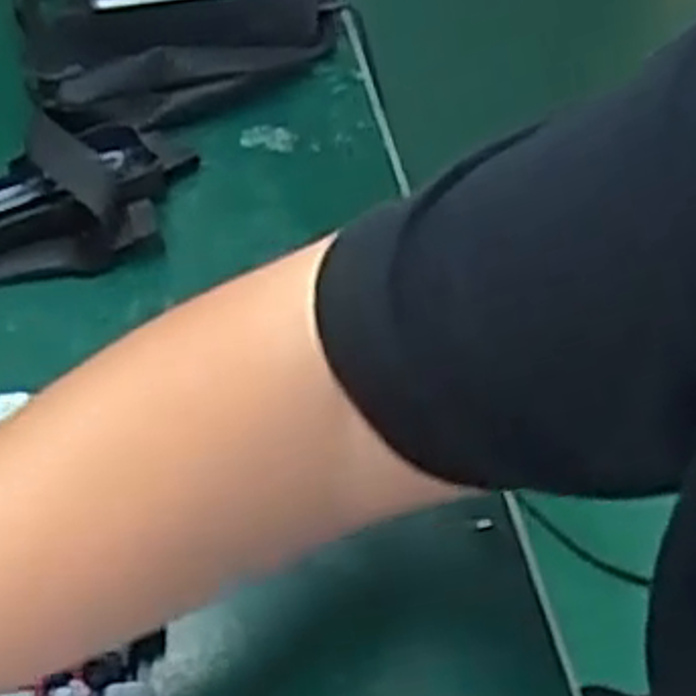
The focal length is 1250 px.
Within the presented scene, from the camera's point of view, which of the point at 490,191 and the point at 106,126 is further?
the point at 106,126

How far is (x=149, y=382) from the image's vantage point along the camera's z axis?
0.38 m

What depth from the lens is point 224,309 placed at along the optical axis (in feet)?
1.28

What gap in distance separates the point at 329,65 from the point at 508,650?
0.41 meters

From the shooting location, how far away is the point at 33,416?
1.218 feet

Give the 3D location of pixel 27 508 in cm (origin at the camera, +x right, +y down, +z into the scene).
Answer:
(-9.3, 4.6, 35.6)

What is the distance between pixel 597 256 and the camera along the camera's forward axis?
0.35m

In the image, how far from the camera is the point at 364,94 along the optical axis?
733 mm

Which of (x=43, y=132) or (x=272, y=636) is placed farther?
(x=43, y=132)

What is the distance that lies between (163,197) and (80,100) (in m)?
0.08

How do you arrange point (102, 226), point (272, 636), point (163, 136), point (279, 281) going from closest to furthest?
point (279, 281) → point (272, 636) → point (102, 226) → point (163, 136)

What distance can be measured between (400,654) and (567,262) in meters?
0.18

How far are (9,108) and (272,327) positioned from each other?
16.44 inches

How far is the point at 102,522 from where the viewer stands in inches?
14.26

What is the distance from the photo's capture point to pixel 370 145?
2.297ft

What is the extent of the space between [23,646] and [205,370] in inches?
3.82

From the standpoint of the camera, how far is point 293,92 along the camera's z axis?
0.73 m

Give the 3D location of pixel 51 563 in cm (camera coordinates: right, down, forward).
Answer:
(-8.6, 6.2, 35.6)

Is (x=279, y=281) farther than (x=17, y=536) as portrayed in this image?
Yes

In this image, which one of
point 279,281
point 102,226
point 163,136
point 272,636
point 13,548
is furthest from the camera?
point 163,136

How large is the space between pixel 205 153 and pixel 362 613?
1.023 ft

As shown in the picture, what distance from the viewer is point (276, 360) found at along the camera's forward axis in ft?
1.24

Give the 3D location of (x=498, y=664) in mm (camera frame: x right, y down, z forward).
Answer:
(53, 113, 452)
